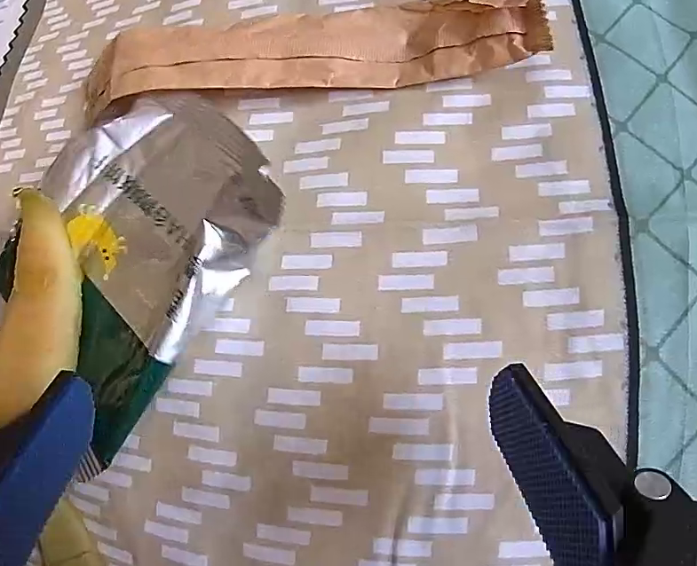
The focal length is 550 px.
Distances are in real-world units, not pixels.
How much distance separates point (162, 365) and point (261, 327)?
0.04m

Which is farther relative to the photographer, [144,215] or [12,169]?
[12,169]

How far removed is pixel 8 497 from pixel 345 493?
3.78 inches

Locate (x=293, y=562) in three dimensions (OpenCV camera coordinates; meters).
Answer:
(-0.014, 0.082, 0.144)

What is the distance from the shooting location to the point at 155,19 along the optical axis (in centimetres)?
22.3

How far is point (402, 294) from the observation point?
15.9 centimetres

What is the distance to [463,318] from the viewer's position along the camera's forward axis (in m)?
0.15

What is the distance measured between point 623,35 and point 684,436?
0.437ft

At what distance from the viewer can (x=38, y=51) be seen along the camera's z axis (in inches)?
9.63

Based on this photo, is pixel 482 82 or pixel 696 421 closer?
pixel 696 421

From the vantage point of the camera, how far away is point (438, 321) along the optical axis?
6.05 inches

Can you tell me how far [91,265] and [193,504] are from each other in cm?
9.3

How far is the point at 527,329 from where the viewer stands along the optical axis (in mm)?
146

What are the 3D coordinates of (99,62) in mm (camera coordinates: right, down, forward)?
(-113, -100, 216)

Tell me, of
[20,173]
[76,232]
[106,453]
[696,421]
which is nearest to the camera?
[696,421]

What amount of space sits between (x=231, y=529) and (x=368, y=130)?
135 mm

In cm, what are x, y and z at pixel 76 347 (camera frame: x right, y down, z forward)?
(-9.6, 2.5, 17.8)

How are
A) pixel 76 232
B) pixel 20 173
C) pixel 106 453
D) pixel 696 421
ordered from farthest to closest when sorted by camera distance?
pixel 20 173
pixel 76 232
pixel 106 453
pixel 696 421

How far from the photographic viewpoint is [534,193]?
6.16 inches

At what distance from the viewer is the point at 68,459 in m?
0.09

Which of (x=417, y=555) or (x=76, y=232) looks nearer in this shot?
(x=417, y=555)

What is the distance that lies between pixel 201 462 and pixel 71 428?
0.07 m

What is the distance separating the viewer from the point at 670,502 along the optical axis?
7.1cm
